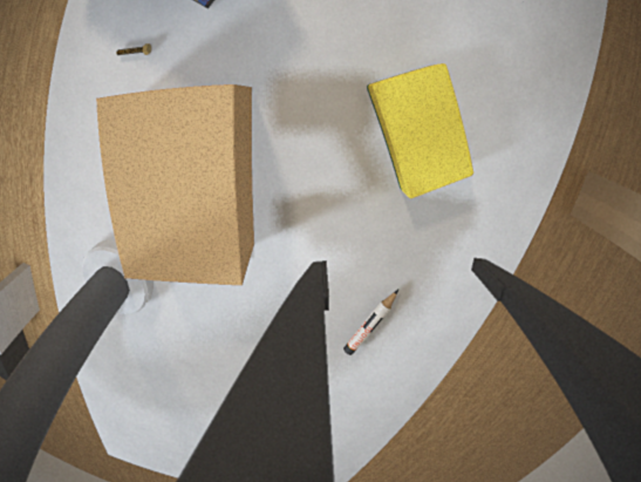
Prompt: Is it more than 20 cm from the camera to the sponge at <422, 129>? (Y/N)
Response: Y

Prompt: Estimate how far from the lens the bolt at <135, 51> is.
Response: 21.2 cm

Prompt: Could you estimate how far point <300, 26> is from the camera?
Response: 22.2 cm

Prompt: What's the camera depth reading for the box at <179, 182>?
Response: 20.2 cm

